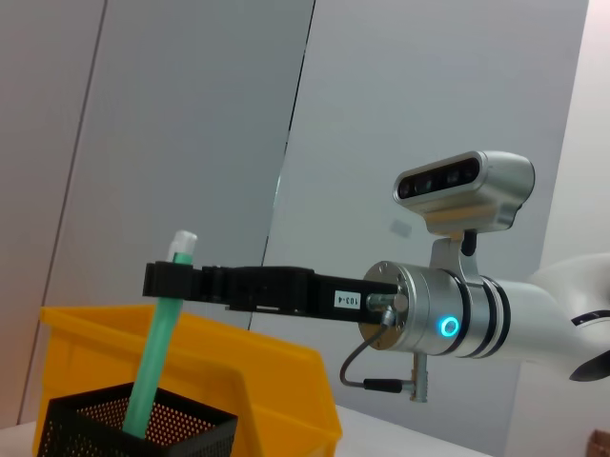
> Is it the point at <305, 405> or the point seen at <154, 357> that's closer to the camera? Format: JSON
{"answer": "point seen at <154, 357>"}
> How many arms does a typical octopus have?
A typical octopus has eight arms.
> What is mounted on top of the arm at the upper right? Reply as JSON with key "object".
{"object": "camera"}
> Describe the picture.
A white and silver robot arm with a camera on top holds a green tube with its black gripper over a black mesh basket, with a yellow bin behind it.
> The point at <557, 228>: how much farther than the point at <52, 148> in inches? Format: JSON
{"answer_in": 74.2}
